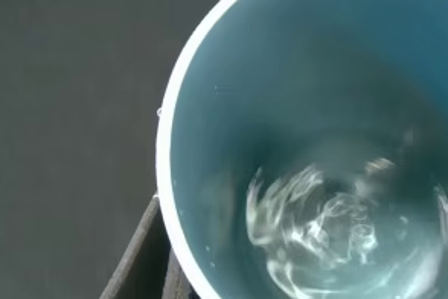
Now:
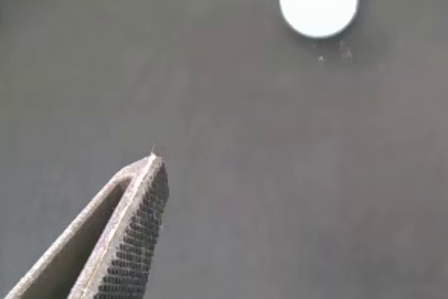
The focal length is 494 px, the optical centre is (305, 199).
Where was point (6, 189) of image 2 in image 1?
out of view
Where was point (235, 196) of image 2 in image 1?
out of view
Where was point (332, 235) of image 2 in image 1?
out of view
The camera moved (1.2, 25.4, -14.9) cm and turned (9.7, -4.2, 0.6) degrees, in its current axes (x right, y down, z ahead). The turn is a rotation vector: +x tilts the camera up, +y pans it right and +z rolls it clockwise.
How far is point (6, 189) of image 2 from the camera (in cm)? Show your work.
Same point in image 1: out of view, so can't triangulate
Estimated depth ≈ 37.0 cm
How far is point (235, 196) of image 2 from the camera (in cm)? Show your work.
Same point in image 1: out of view, so can't triangulate
Estimated depth ≈ 36.0 cm
